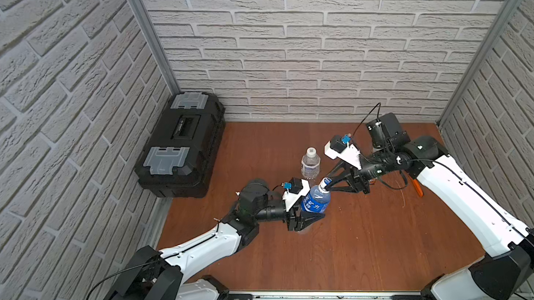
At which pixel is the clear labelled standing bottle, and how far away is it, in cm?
(311, 165), 87.1 cm
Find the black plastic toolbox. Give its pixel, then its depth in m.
(178, 159), 0.870 m
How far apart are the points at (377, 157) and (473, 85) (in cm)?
73.1
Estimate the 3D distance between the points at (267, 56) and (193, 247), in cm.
74.9
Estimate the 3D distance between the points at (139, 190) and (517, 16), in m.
1.362
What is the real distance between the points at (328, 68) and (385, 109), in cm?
35.2
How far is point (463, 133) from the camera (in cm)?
111.4
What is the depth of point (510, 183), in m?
0.859
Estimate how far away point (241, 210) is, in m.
0.655
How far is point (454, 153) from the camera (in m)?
1.185
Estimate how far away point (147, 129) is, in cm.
94.5
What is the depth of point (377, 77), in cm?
109.5
